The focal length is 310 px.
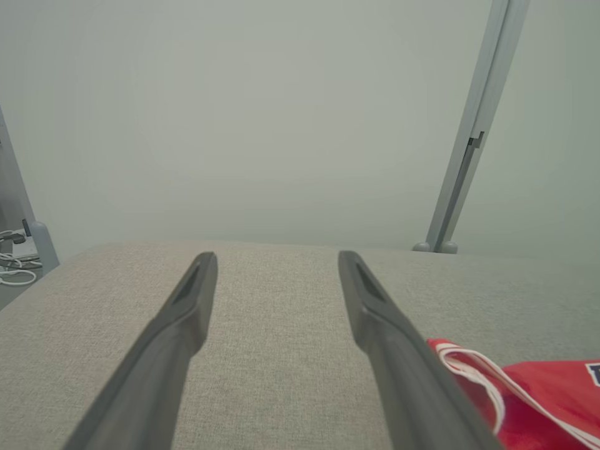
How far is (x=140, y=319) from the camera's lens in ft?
0.914

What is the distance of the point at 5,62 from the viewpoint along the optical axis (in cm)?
56.3

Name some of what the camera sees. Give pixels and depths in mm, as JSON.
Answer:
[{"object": "jersey", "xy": [560, 400], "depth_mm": 185}, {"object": "grey metal post", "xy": [472, 137], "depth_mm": 670}]

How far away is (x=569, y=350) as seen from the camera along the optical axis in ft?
0.903

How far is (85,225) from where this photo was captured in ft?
2.362

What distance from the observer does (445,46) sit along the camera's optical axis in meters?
0.592

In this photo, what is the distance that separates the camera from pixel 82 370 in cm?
22.2

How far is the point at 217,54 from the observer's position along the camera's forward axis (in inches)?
23.04

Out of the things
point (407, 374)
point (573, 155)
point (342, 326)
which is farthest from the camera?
point (573, 155)

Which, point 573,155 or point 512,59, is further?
point 573,155

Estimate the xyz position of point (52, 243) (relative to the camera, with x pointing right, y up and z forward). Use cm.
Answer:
(-63.7, -4.6, 73.7)

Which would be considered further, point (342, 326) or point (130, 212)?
point (130, 212)

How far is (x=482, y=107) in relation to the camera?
25.39 inches

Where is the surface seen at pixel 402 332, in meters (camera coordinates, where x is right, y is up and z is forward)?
(0.025, -0.026, 0.073)

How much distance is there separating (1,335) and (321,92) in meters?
0.608

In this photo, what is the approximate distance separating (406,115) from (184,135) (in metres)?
0.465

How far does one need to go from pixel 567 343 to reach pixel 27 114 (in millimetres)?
958

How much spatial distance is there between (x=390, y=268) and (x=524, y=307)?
0.146 meters
